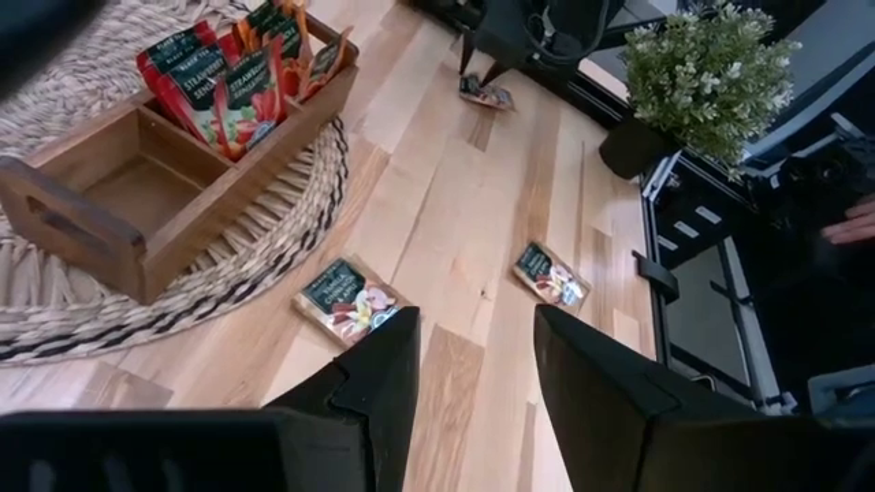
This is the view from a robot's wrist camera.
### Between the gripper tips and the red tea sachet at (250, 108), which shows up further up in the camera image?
In the camera image, the red tea sachet at (250, 108) appears further up.

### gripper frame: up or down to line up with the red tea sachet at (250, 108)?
In the gripper's frame, the vertical direction toward the red tea sachet at (250, 108) is up.

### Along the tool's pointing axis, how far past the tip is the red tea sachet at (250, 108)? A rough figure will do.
The red tea sachet at (250, 108) is 19 centimeters ahead.

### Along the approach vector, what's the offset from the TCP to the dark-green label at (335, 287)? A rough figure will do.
Something like 19 centimeters.

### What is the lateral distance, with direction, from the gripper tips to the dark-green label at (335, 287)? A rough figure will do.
Around 8 centimeters to the left.

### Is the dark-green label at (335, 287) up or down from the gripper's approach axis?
To aim directly at the dark-green label at (335, 287), the end effector must shift, in its own frame, down.

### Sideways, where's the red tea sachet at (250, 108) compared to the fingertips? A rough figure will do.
About 13 centimeters to the left.

